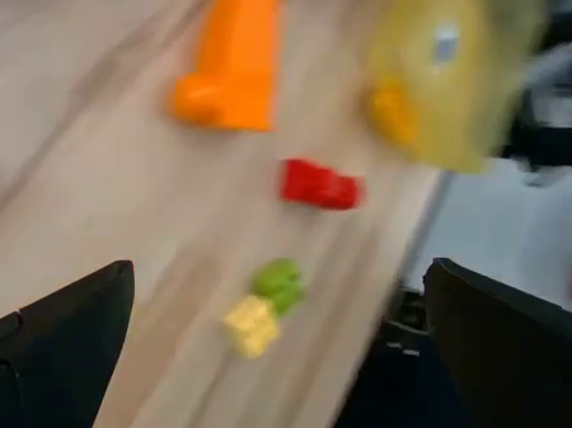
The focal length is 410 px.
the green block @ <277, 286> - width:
0.038m
